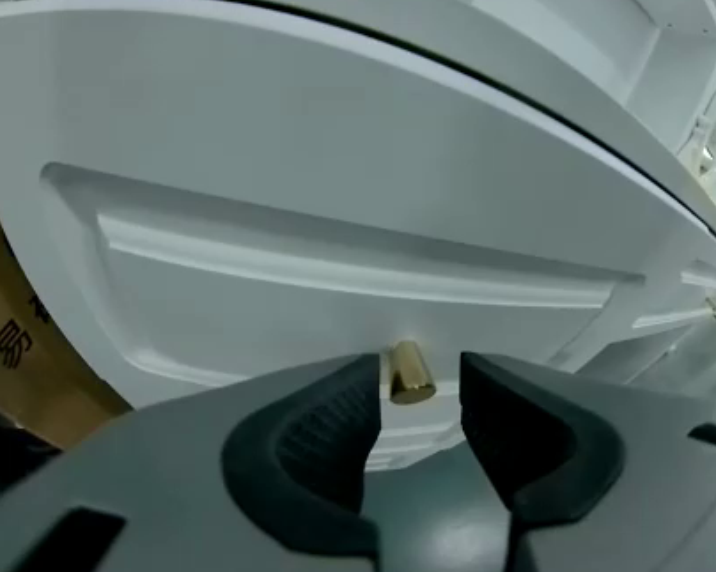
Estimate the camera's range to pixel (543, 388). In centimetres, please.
6.1
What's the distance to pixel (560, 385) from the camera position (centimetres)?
5.9
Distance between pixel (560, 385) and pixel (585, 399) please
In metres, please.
0.008
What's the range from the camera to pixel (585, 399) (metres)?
0.051
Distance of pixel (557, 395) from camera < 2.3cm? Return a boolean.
False
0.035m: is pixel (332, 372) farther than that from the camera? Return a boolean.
True
